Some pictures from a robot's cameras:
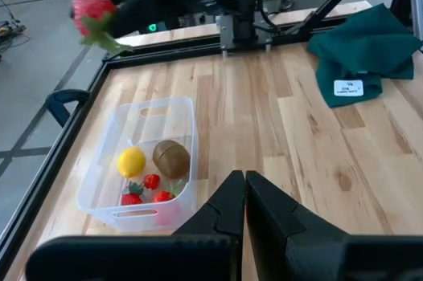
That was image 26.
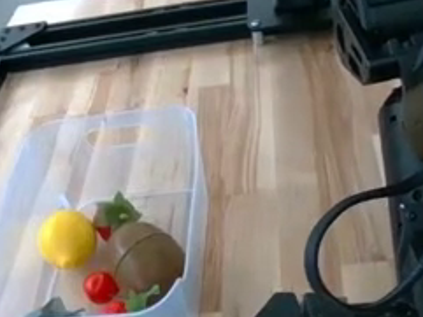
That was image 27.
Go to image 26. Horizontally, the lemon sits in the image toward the left.
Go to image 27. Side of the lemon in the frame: left.
